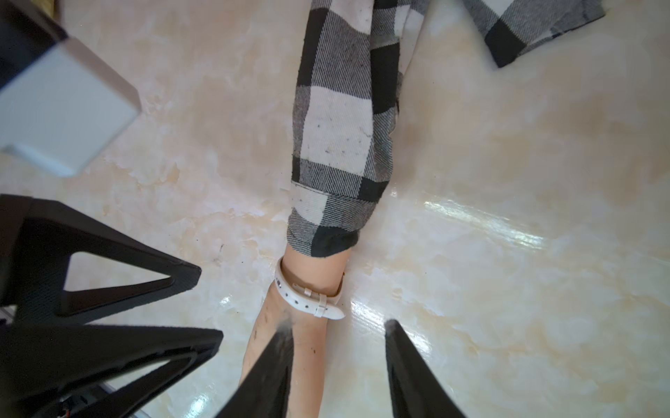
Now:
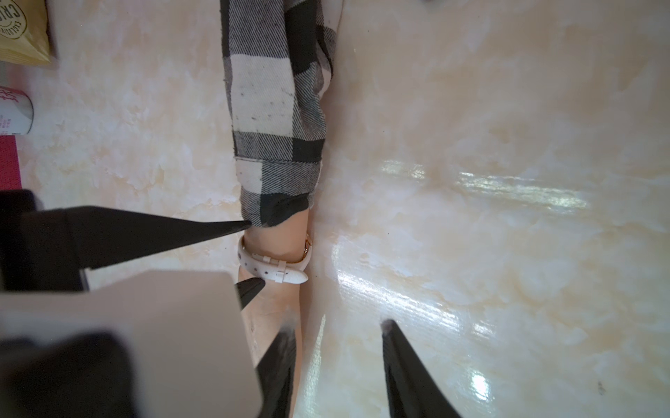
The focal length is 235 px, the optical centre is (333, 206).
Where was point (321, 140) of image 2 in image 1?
[386, 182]
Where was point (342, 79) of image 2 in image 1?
[402, 120]
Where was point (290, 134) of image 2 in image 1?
[361, 173]
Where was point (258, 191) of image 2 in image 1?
[316, 222]
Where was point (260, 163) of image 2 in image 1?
[325, 196]
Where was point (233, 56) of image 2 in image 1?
[315, 88]
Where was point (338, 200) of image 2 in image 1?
[379, 234]
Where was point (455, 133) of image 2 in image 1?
[504, 191]
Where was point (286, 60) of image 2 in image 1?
[368, 101]
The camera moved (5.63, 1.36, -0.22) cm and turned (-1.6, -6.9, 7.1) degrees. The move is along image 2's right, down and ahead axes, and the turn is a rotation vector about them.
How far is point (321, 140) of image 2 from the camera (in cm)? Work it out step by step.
In image 1: (386, 182)
Lens distortion: small
Without the rotation = (386, 182) rotated by (1.6, 6.9, -7.1) degrees = (413, 166)
Shift in x = 413 - 321 = 92 px
Pixels from centre = 413 - 333 = 80 px
Depth = (focal length × move right - pixels from centre × move ahead) / shift = (235 × 5.63 - 80 × (-0.22)) / 92 = (1323.05 - (-17.6)) / 92 = 1340.65 / 92 = 14.6 cm
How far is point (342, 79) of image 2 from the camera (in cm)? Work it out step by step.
In image 1: (402, 120)
Lens distortion: small, but non-square pixels can throw off triangulation
Depth ≈ 16.8 cm
